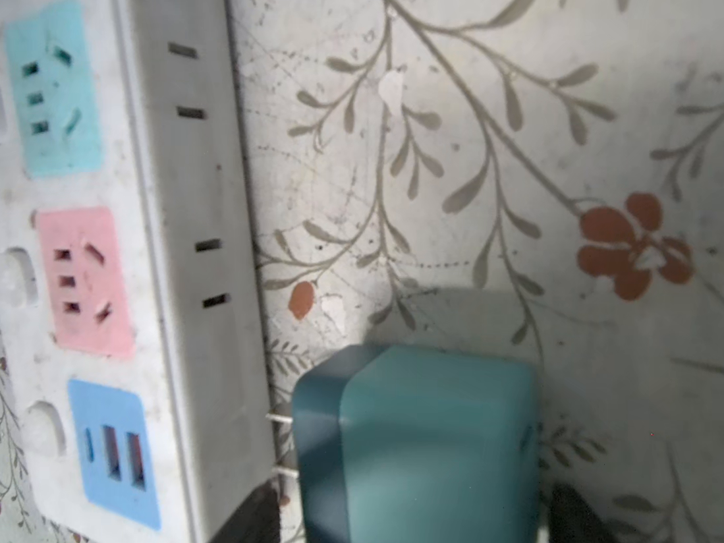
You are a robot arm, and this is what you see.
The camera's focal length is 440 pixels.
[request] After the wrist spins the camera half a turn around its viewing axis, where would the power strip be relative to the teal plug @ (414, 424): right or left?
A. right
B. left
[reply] A
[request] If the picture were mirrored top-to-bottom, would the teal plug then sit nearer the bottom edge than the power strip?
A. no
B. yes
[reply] A
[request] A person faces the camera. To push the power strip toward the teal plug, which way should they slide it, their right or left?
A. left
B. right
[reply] A
